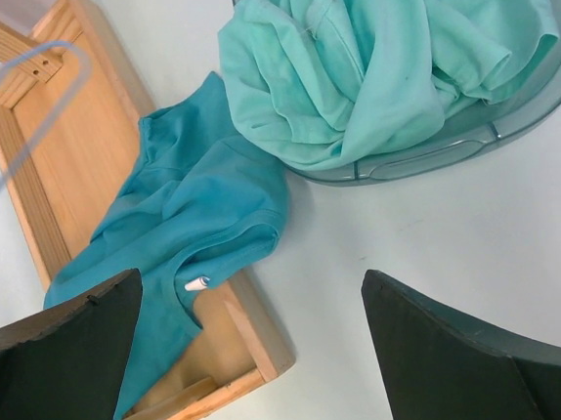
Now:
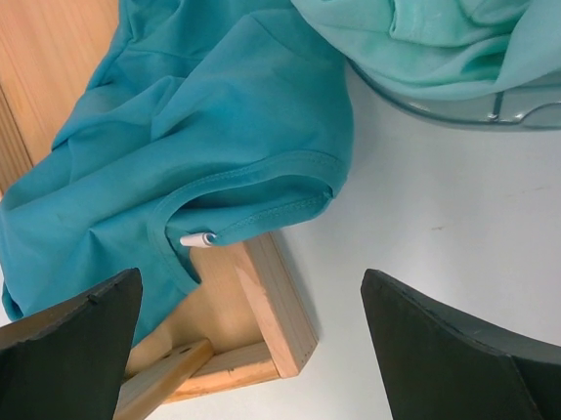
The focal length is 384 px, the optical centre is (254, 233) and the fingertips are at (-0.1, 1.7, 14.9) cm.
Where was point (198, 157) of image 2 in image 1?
[194, 227]
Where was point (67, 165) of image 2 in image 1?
[102, 249]
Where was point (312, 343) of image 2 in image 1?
[289, 359]
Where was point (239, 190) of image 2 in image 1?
[222, 245]
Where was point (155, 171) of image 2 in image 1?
[166, 241]
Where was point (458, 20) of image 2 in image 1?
[328, 130]
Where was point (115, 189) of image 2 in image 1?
[138, 257]
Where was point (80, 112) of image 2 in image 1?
[112, 212]
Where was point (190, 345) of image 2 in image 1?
[196, 382]
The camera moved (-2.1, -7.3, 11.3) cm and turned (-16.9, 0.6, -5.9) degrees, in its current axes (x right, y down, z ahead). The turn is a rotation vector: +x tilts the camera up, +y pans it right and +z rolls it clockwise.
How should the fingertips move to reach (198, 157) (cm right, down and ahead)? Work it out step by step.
Match in image 1: (194, 227)
Lens distortion: small
Corrected for the turn = (194, 227) rotated by (16.9, -0.6, 5.9) degrees = (194, 103)
Disparity in y = 103 - 157 = -54 px
Pixels from centre = 103 - 233 = -130 px
Depth = (focal length * move down - pixels from centre * move ahead) / disparity = (384 * (-7.3) - (-130) * 11.3) / (-54) = (-2803.2 - (-1469)) / (-54) = -1334.2 / (-54) = 24.7 cm
Right of the camera = (x - centre x) * depth / focal length = (198 - 254) * 24.7 / 384 = -3.6 cm
Down from the camera = (y - centre y) * depth / focal length = (157 - 233) * 24.7 / 384 = -4.9 cm
From the fingertips = (right, down, depth) - fingertips = (-3.6, -4.9, 24.7) - (-0.1, 1.7, 14.9) = (-3.5, -6.6, 9.8) cm
Between the fingers? no
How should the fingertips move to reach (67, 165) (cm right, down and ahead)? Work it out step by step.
Match in image 1: (102, 249)
Lens distortion: small
Corrected for the turn = (102, 249) rotated by (16.9, -0.6, 5.9) degrees = (97, 117)
Disparity in y = 117 - 165 = -48 px
Pixels from centre = 117 - 233 = -116 px
Depth = (focal length * move down - pixels from centre * move ahead) / disparity = (384 * (-7.3) - (-116) * 11.3) / (-48) = (-2803.2 - (-1310.8)) / (-48) = -1492.4 / (-48) = 31.1 cm
Right of the camera = (x - centre x) * depth / focal length = (67 - 254) * 31.1 / 384 = -15.1 cm
Down from the camera = (y - centre y) * depth / focal length = (165 - 233) * 31.1 / 384 = -5.5 cm
From the fingertips = (right, down, depth) - fingertips = (-15.1, -5.5, 31.1) - (-0.1, 1.7, 14.9) = (-15.0, -7.2, 16.2) cm
Between the fingers? no
